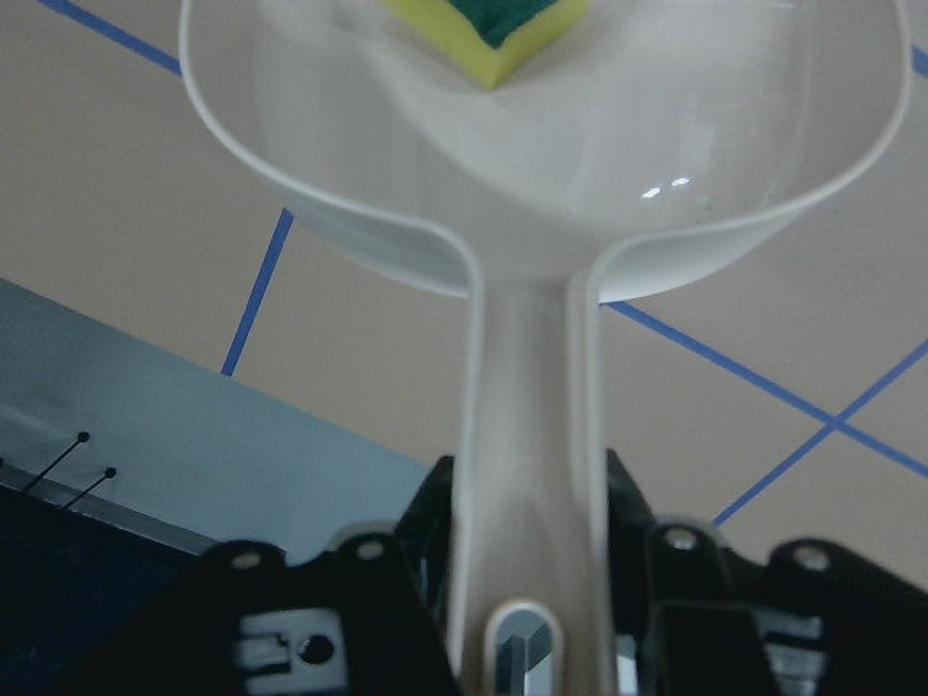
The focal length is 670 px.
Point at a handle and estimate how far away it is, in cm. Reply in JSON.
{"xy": [529, 535], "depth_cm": 13.2}
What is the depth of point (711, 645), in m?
0.08
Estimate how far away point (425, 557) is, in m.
0.11
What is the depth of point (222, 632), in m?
0.09
